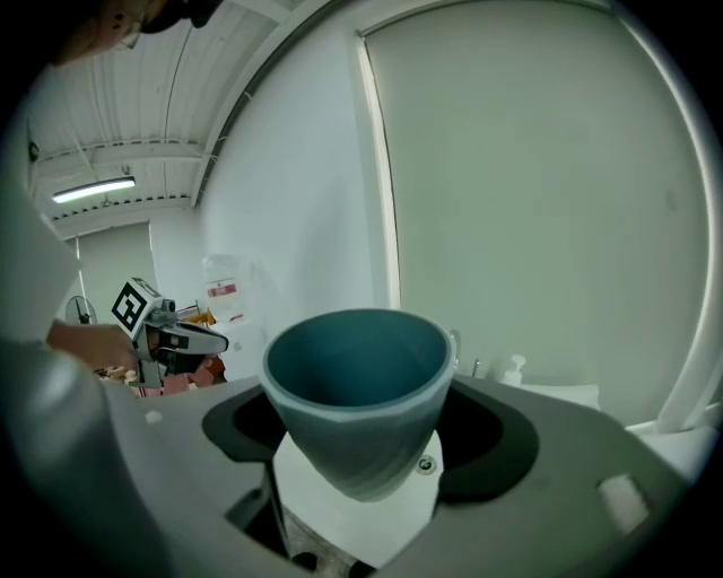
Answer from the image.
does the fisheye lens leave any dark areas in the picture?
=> yes, the corners of the image are black.
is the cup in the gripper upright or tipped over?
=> upright
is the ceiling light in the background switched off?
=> no, it's on
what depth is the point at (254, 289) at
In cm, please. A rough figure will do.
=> about 115 centimetres
